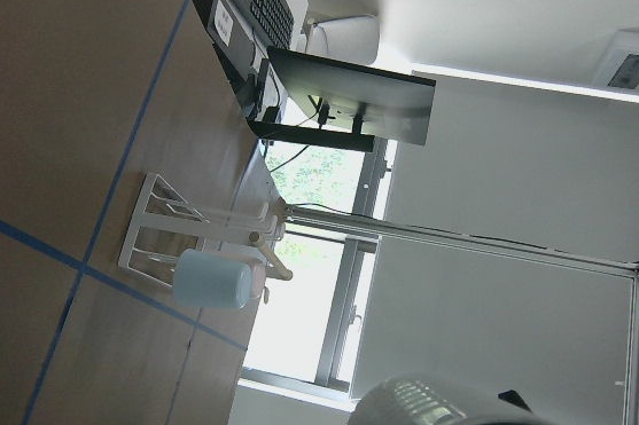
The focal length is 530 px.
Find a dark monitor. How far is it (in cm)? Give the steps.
Position in the image: (379, 102)
Opposite edges: (283, 83), (430, 113)
Size in the image = √((430 − 283)² + (113 − 83)²) = 150 px
Physical size ≈ 31.4 cm
Distance from the camera = focal length × physical size / size in the image = 530 × 31.4 / 150 = 110.9 cm
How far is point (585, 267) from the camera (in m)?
1.326
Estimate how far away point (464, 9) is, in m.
2.330
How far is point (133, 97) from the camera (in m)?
0.648
